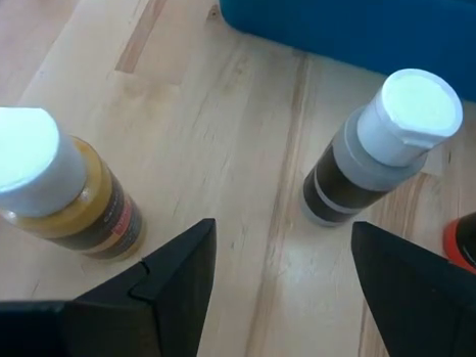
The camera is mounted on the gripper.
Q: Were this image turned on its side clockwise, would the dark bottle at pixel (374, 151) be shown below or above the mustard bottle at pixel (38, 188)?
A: below
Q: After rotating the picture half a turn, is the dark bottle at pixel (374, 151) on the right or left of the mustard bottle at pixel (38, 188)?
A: left
